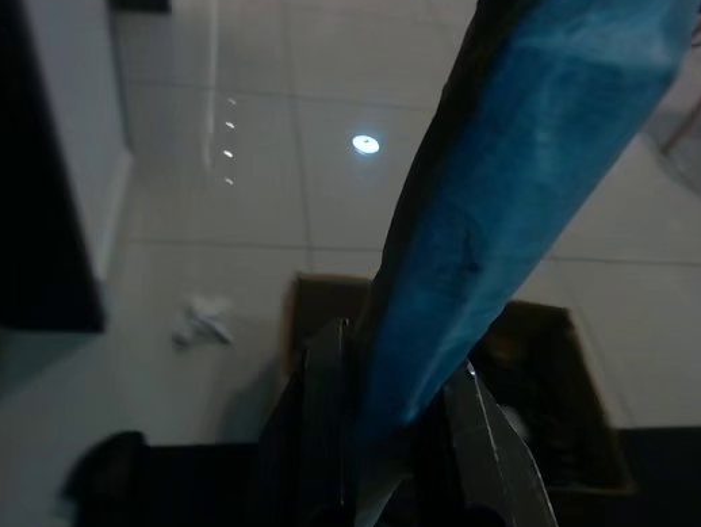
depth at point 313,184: 1080 mm
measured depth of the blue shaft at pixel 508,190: 58 mm
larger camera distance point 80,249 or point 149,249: point 149,249
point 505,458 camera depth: 67 mm
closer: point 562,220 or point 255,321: point 562,220
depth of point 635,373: 924 mm
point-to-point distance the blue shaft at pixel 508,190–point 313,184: 1036 mm
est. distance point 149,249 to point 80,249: 211 mm
